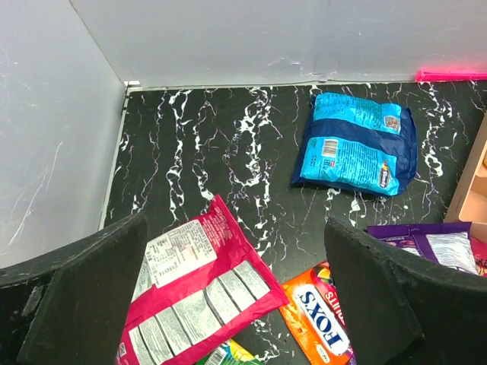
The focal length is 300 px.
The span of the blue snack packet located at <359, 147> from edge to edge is 19.0 cm.
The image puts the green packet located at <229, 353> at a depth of 40.2 cm.
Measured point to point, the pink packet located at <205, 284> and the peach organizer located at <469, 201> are 42.2 cm apart.
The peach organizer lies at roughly 45.9 cm from the camera.
